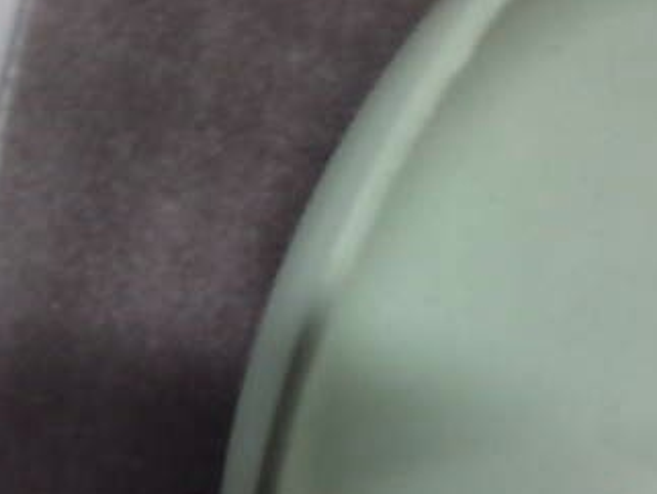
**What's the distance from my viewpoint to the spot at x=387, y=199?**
150 millimeters

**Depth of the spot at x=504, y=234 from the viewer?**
165 millimeters

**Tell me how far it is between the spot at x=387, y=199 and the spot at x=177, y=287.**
48 millimeters

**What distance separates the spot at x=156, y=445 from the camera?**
175 millimeters

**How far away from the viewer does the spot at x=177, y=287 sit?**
175 millimeters

